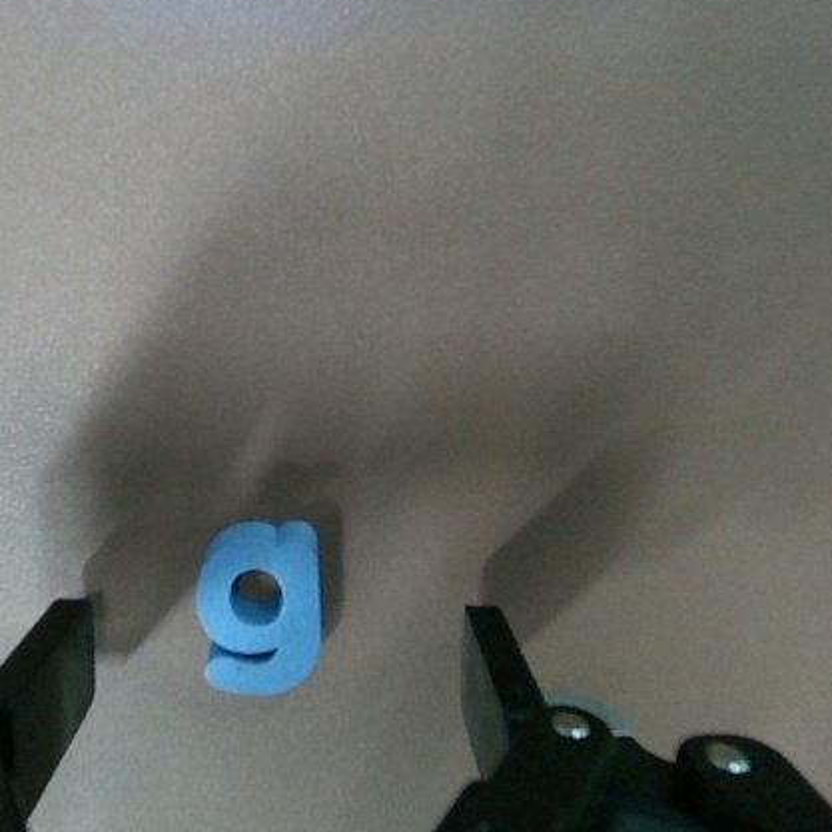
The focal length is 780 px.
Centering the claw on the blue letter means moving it 0.2 cm left and 0.7 cm up.
